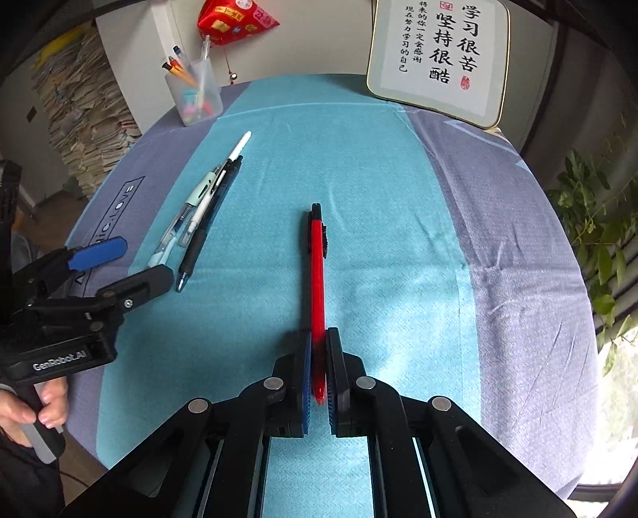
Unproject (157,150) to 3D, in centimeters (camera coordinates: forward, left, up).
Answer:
(25.8, 22.1, 17.0)

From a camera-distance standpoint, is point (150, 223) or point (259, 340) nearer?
point (259, 340)

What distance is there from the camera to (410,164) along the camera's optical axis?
194 millimetres

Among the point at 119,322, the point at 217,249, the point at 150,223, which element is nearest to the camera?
the point at 119,322

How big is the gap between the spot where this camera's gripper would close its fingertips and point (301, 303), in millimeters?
23

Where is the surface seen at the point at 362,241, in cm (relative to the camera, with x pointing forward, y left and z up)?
(15.6, -2.9, 2.0)

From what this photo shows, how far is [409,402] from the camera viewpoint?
0.239 feet

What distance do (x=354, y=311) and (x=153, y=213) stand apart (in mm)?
200

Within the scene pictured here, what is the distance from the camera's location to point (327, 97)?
280 millimetres

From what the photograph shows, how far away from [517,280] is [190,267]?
227mm

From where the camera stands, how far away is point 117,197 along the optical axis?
0.217 m

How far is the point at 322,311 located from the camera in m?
0.128

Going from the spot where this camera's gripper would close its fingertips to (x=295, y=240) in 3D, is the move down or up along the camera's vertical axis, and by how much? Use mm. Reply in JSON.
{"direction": "up", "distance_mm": 58}

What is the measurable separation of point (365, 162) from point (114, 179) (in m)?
0.332

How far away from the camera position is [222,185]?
186mm

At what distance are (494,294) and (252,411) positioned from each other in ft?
0.494

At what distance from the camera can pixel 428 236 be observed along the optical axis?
6.06 inches

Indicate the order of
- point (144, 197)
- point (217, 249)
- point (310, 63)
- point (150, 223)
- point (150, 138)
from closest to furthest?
1. point (217, 249)
2. point (150, 223)
3. point (144, 197)
4. point (150, 138)
5. point (310, 63)

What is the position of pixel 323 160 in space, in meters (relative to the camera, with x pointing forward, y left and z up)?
(0.202, -0.006, 0.099)

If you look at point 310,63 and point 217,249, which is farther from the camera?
point 310,63

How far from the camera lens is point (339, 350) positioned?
0.328 feet

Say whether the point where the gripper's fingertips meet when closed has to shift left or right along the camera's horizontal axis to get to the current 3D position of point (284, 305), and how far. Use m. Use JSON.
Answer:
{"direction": "left", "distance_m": 0.020}

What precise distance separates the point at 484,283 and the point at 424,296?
0.151 ft

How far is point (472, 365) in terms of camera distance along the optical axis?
110 mm

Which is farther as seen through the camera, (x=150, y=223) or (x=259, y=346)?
(x=150, y=223)

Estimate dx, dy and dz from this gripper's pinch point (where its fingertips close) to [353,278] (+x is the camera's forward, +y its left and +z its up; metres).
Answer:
(0.013, -0.020, 0.033)
